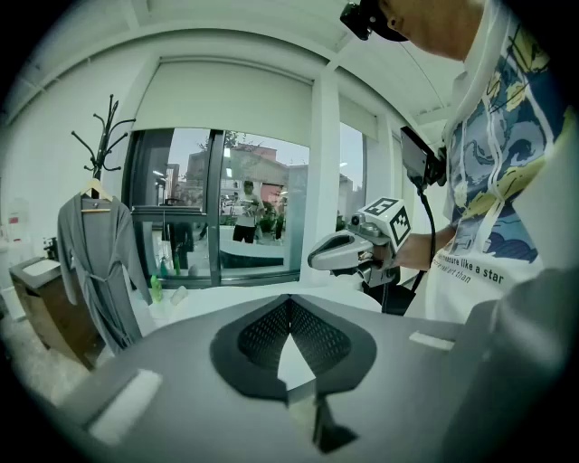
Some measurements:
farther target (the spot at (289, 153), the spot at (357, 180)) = The spot at (357, 180).
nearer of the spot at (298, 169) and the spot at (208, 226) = The spot at (208, 226).
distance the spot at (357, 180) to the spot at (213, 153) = 65.3 inches.
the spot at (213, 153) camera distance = 34.3 inches.
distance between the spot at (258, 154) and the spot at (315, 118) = 24.0 inches.
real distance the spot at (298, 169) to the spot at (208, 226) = 37.7 inches.
